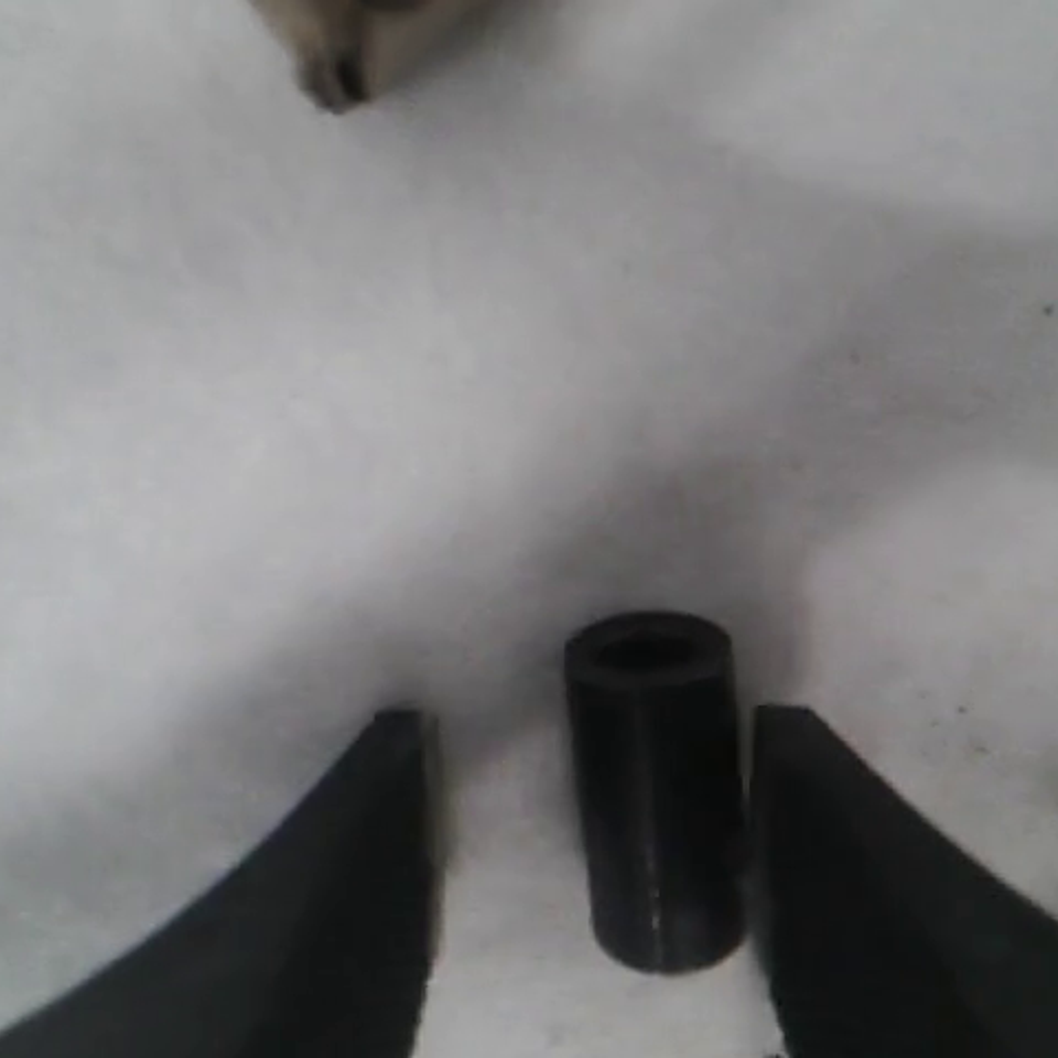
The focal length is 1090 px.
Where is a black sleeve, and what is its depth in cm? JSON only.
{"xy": [653, 821], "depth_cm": 11.1}
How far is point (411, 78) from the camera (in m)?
0.106
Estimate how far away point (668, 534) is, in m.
0.125
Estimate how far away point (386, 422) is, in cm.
11.5
